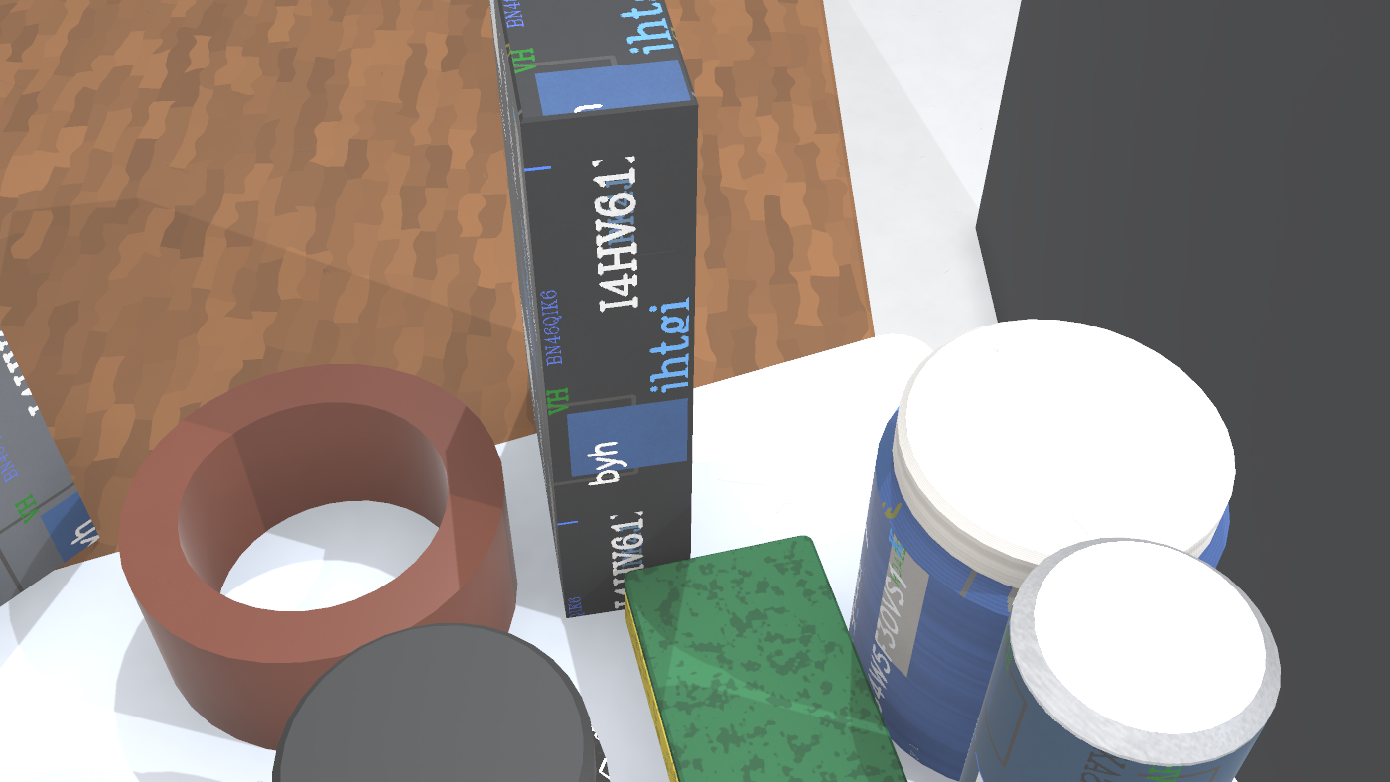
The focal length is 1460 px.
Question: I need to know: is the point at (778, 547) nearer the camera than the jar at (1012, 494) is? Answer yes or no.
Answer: no

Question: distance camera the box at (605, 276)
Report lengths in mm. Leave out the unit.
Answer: 348

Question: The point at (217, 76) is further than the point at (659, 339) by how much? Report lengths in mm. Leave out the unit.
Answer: 270

